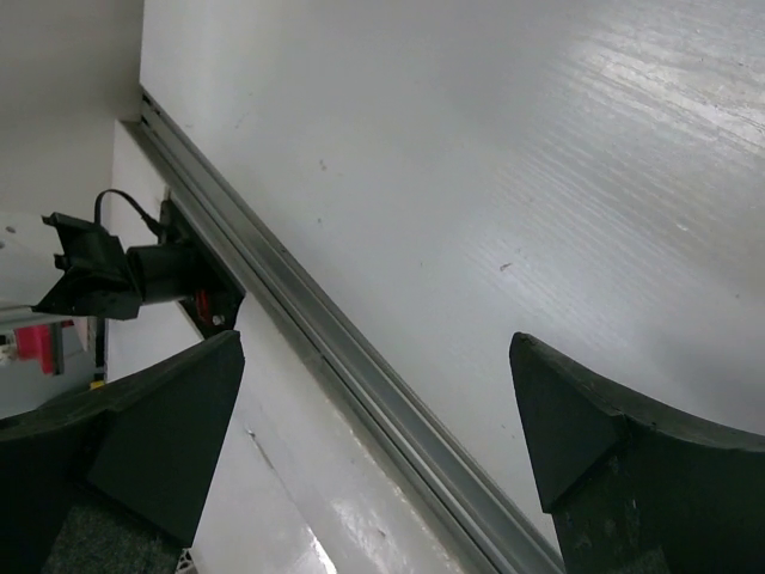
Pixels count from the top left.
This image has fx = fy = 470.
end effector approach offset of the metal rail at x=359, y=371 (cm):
9.6
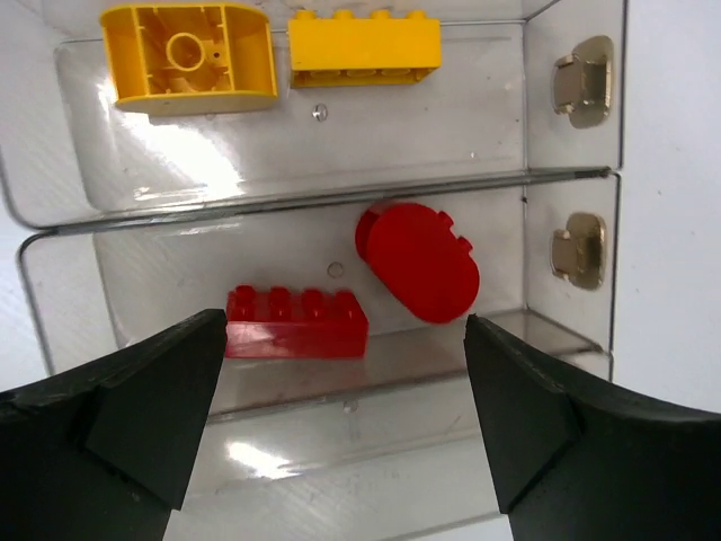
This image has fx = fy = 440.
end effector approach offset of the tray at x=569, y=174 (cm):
6.7
